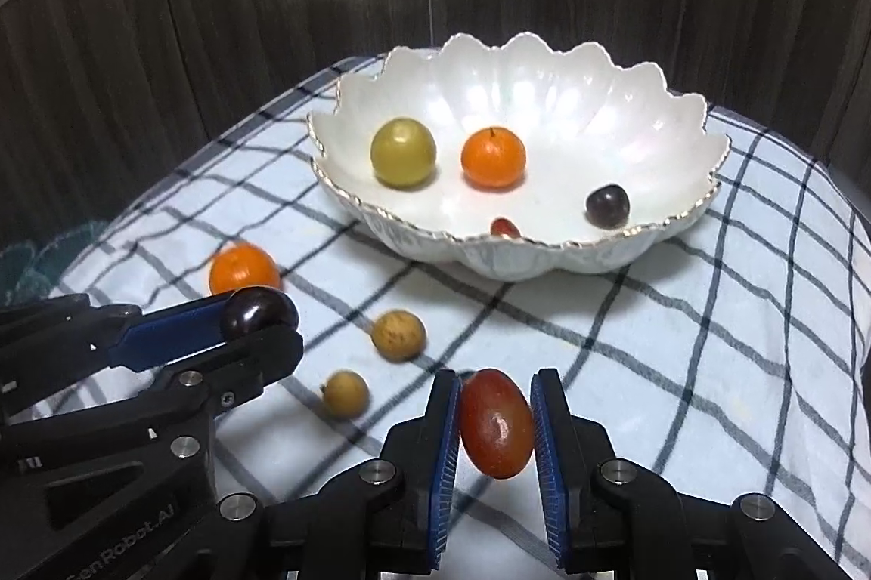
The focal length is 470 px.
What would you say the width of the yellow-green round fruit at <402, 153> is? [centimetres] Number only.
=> 4.6
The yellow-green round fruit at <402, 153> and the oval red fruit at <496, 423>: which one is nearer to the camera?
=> oval red fruit
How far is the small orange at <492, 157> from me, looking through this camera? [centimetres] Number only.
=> 31.2
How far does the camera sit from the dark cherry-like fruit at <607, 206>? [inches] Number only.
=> 11.5
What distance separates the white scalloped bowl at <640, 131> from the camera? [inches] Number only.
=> 13.9
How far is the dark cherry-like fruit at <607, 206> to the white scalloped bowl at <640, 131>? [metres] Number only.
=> 0.104
